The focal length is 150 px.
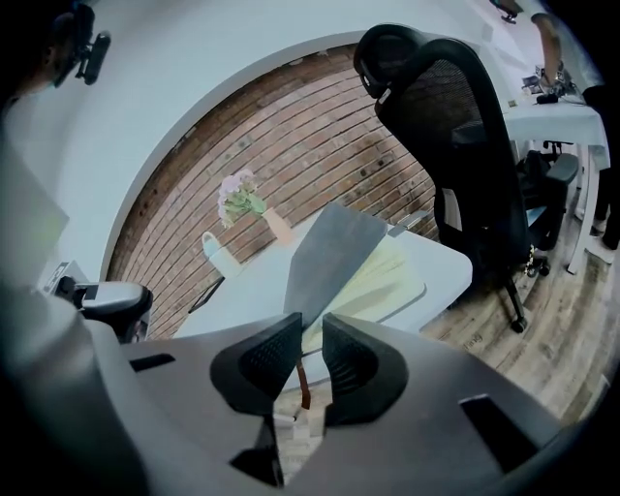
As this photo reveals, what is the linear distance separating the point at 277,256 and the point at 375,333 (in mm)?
382

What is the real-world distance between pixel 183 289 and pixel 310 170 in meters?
0.995

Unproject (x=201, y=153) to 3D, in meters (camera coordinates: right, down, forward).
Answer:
(-0.498, -0.419, 0.516)

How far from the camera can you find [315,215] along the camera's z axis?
614 mm

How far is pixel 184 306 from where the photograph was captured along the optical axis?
762 millimetres

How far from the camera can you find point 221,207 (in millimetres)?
412

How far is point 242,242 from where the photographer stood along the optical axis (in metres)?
0.663

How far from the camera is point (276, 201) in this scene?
2.035ft

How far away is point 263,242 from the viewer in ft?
2.201

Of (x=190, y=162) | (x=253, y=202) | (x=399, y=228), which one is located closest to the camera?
(x=399, y=228)

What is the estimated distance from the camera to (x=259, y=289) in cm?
30.1

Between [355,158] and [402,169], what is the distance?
262mm

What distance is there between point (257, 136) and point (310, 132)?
0.230m

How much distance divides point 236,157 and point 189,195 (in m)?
0.300

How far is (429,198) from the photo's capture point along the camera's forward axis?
0.671 m

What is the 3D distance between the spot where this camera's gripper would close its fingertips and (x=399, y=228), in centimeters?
16.7

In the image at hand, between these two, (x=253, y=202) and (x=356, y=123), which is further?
(x=356, y=123)

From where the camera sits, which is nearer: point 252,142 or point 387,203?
point 252,142

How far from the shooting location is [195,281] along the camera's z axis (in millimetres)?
708

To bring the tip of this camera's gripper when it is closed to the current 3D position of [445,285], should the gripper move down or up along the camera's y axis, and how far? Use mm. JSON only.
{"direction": "up", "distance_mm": 22}

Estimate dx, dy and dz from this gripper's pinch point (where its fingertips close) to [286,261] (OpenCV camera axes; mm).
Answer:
(-52, -13, 242)

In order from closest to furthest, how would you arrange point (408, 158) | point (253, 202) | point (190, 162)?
point (253, 202), point (190, 162), point (408, 158)

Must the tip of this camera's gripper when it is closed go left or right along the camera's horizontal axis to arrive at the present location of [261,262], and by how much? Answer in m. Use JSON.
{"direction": "left", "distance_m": 0.166}

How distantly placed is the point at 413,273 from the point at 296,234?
1.379ft

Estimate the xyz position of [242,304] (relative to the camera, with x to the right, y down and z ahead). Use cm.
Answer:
(-14.4, 12.7, 28.2)

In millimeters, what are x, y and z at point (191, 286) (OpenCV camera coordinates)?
(-713, 249, 717)

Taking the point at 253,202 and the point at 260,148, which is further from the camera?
the point at 260,148
